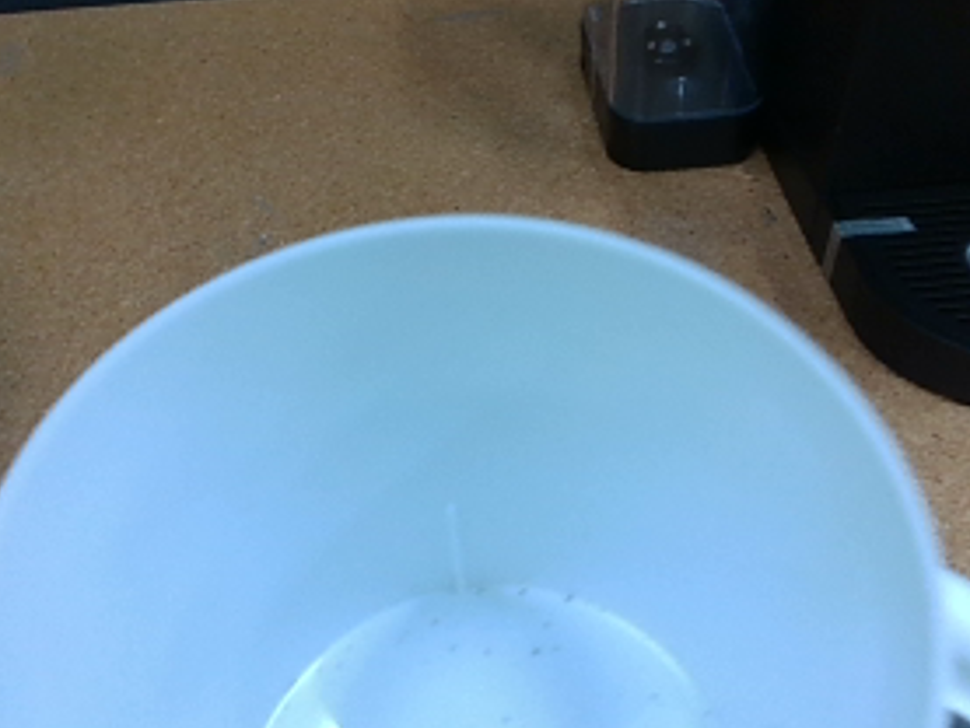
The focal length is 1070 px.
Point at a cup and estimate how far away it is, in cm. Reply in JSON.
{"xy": [470, 498], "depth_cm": 13.6}
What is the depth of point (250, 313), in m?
0.104
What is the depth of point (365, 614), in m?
0.145
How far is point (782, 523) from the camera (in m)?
0.101
